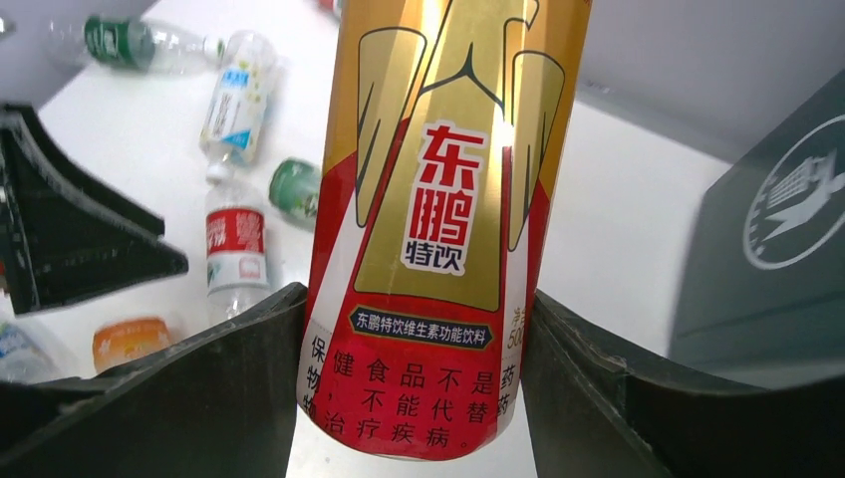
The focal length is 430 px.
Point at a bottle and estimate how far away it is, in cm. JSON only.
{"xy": [238, 284], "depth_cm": 43.1}
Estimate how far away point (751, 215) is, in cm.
40.1
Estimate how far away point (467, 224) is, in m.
0.10
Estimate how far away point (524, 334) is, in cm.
11.8
